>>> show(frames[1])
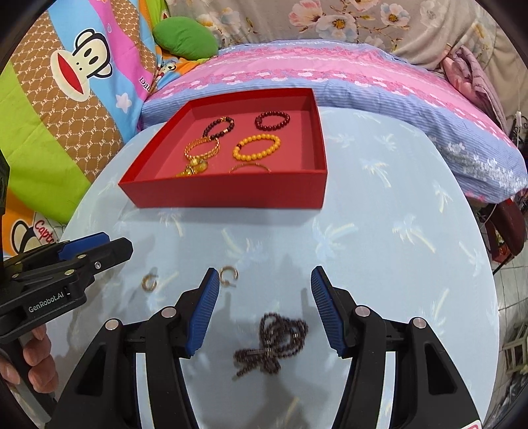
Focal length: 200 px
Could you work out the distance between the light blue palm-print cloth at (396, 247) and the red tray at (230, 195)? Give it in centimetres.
Roughly 17 cm in a straight line.
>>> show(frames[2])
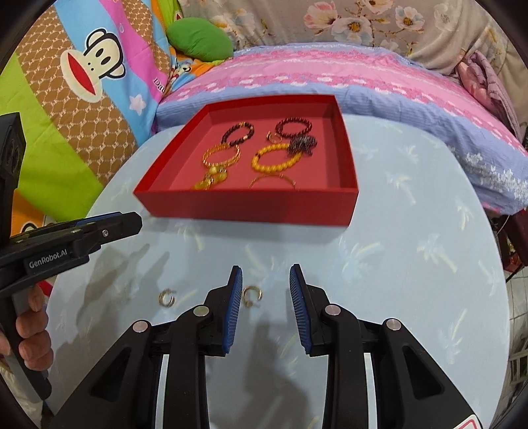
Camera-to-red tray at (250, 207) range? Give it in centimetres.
19 cm from the camera.
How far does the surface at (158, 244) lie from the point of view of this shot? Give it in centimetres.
21 cm or so.
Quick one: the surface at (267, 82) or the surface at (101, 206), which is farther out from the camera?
Probably the surface at (267, 82).
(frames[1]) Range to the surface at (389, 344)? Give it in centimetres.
Looks like 6 cm.
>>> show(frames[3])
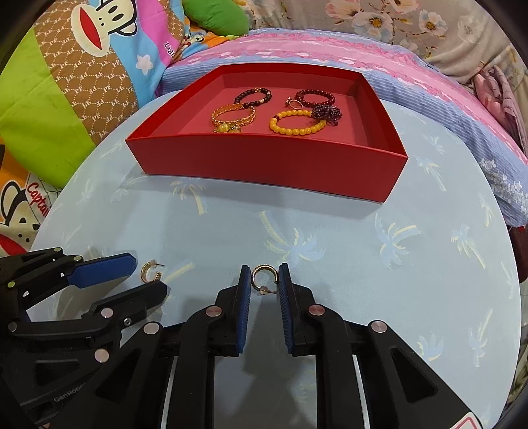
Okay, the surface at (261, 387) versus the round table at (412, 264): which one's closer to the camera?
Closer: the surface at (261, 387)
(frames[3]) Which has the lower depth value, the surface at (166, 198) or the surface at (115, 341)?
The surface at (115, 341), I think.
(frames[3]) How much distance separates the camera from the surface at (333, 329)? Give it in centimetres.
The depth is 7 cm.
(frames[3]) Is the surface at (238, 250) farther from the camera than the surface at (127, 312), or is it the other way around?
The surface at (238, 250) is further away.
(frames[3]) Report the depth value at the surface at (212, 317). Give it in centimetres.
The depth is 7 cm.
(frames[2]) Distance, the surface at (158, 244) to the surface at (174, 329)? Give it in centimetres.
Straight line: 18 cm.
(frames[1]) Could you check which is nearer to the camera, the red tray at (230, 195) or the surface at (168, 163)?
Should be the red tray at (230, 195).
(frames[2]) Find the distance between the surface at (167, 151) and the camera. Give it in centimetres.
Somewhere near 26 cm.
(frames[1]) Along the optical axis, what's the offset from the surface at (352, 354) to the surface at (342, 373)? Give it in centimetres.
The surface at (342, 373) is farther by 5 cm.
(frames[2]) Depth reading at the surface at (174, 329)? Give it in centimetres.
Somewhere near 6 cm.
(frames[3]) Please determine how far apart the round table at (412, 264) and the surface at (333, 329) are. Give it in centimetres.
That's roughly 10 cm.
